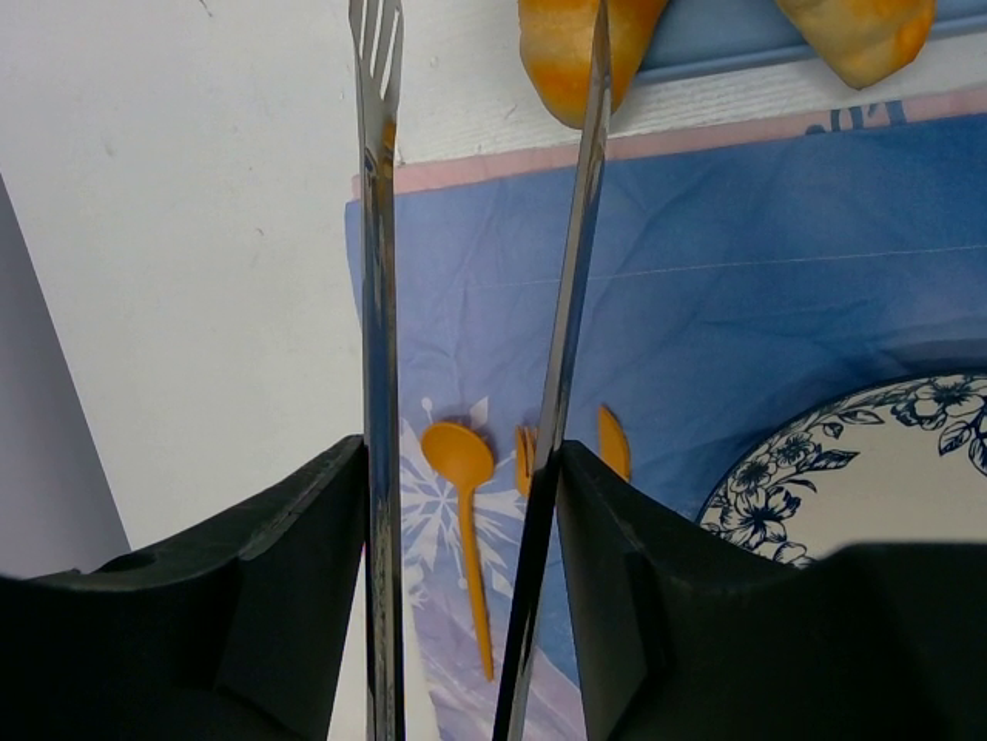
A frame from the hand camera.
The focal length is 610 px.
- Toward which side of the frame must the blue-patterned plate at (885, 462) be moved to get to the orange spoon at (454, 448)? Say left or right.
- left
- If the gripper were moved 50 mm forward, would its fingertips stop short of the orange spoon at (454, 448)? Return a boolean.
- true
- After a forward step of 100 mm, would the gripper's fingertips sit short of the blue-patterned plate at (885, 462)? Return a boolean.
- false
